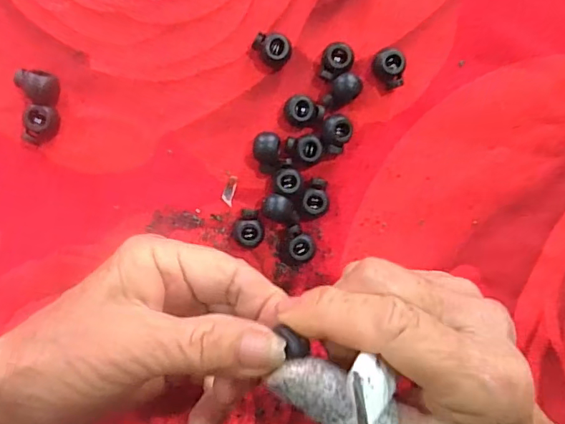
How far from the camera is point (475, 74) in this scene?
252 millimetres

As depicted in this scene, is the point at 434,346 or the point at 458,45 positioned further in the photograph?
the point at 458,45

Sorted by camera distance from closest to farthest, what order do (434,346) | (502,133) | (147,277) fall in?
(434,346) → (147,277) → (502,133)

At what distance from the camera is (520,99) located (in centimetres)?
25.7

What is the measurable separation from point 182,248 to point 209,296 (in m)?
0.02

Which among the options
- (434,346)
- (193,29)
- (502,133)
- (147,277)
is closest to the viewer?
(434,346)

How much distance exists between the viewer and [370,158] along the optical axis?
0.25 m

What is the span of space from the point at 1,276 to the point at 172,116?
11.2 cm

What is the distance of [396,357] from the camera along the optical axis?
0.517 feet

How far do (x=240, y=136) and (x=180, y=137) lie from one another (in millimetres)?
30

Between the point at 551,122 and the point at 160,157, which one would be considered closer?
the point at 160,157

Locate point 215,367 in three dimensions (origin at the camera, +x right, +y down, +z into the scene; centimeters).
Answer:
(-2.3, 5.4, 17.0)

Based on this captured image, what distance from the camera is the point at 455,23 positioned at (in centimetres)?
24.9

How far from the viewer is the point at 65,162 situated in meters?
0.23

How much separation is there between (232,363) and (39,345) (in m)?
0.07

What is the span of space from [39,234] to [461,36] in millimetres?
230

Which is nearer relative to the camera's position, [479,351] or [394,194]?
[479,351]

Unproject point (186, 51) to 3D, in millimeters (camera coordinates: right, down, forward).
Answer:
(-47, -78, 234)

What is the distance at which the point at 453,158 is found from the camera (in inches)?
10.04

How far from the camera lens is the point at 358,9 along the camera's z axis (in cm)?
24.2

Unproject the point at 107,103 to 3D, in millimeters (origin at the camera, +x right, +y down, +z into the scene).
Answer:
(-84, -52, 228)

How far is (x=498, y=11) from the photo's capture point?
0.26m

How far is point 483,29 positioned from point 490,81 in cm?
2.6
